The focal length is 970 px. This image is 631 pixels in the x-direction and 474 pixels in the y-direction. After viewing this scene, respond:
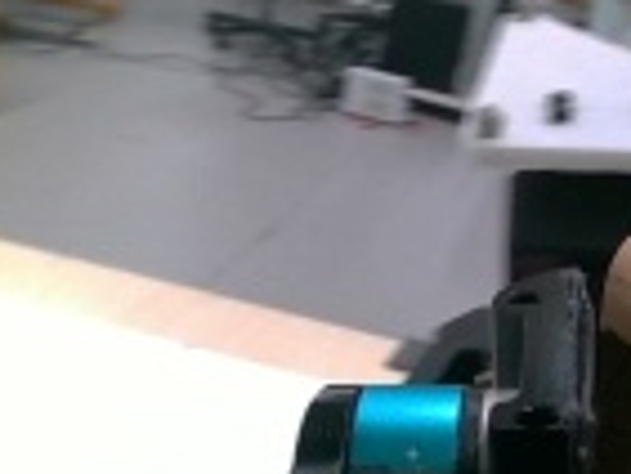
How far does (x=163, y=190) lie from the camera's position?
8.480ft

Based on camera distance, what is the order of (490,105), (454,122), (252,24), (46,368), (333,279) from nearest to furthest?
(490,105) < (46,368) < (333,279) < (454,122) < (252,24)

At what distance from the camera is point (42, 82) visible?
3227mm

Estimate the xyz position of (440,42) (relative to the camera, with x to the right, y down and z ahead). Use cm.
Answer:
(46.2, -70.9, 359.5)

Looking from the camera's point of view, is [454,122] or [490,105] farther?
[454,122]

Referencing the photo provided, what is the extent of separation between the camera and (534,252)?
6.76 inches

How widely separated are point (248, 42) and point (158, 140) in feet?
3.822

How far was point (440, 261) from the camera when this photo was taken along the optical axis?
2.442 metres

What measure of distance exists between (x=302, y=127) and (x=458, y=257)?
966 millimetres

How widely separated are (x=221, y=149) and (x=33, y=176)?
576 mm

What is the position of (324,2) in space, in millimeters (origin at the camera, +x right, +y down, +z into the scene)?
(55, -893, 3888)

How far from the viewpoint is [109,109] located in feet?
10.177

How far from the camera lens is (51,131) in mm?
2858

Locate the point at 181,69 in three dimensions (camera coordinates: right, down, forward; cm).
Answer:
(-43.7, -57.9, 366.1)

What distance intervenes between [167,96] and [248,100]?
27.2 cm

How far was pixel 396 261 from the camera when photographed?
94.53 inches

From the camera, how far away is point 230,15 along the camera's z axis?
410.7 cm

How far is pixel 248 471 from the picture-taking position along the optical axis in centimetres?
48.0

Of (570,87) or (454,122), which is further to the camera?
(454,122)

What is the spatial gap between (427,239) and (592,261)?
2.417 meters

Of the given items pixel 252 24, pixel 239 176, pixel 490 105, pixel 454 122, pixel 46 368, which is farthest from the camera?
pixel 252 24

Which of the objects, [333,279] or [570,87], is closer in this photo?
[570,87]

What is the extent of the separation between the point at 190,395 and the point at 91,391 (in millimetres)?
47
